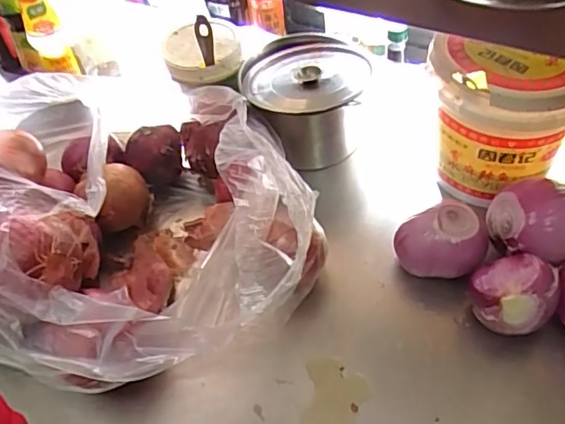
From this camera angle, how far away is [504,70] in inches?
23.05

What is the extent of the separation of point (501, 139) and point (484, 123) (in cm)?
2.9

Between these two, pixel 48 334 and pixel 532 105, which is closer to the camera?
pixel 48 334

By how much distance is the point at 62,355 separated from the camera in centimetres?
48.9

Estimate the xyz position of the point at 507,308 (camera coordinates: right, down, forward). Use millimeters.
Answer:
(223, 95, 530)

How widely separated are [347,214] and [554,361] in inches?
12.54

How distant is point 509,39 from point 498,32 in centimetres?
2.0

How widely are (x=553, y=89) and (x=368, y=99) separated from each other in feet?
0.784

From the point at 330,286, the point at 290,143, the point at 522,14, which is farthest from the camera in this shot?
the point at 290,143

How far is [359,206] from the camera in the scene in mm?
751

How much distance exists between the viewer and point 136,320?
45.0 cm

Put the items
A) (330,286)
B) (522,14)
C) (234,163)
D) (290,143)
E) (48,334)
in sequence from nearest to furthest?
(522,14)
(48,334)
(234,163)
(330,286)
(290,143)

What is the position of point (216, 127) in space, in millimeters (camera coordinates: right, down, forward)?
(-77, -101, 660)

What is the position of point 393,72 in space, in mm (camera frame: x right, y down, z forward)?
(138, -174, 677)

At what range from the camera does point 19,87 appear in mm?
583

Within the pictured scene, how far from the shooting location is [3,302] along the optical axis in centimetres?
50.0

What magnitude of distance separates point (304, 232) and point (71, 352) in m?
0.229

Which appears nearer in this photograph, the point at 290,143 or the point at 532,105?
the point at 532,105

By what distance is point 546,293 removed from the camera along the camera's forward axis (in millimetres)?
517

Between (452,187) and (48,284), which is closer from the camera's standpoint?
(48,284)

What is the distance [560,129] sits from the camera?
0.580 metres

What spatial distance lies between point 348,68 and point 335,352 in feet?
1.119

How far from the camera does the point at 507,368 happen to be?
0.555 meters
